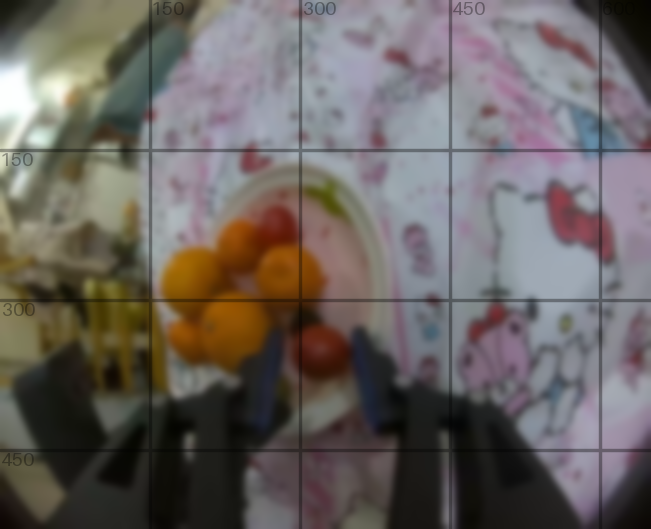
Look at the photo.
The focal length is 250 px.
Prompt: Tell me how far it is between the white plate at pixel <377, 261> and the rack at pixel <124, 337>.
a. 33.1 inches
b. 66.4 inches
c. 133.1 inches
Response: b. 66.4 inches

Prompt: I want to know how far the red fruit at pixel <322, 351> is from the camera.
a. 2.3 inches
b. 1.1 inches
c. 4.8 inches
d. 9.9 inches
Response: c. 4.8 inches

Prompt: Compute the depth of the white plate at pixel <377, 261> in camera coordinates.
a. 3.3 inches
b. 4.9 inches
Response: b. 4.9 inches

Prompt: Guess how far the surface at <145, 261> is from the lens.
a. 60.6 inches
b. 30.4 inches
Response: a. 60.6 inches

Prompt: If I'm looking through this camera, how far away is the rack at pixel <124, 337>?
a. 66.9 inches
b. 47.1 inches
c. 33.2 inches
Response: b. 47.1 inches

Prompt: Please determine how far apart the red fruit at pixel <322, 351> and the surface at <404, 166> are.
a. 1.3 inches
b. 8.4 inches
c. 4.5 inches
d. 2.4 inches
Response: c. 4.5 inches

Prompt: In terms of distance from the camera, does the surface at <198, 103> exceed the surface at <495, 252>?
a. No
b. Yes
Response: b. Yes

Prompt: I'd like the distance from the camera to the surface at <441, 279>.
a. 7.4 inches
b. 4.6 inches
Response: b. 4.6 inches

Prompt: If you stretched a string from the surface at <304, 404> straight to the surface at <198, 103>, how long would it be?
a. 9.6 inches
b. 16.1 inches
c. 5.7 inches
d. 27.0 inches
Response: b. 16.1 inches

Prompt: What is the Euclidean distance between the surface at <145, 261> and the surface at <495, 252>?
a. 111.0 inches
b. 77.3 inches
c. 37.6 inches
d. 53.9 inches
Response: b. 77.3 inches

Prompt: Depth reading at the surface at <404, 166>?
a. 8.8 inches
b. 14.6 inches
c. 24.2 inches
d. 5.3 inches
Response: d. 5.3 inches

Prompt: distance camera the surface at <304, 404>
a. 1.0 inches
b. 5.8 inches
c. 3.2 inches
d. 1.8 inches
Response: b. 5.8 inches

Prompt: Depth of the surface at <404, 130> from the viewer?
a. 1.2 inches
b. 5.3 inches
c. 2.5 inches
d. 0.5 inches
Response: b. 5.3 inches

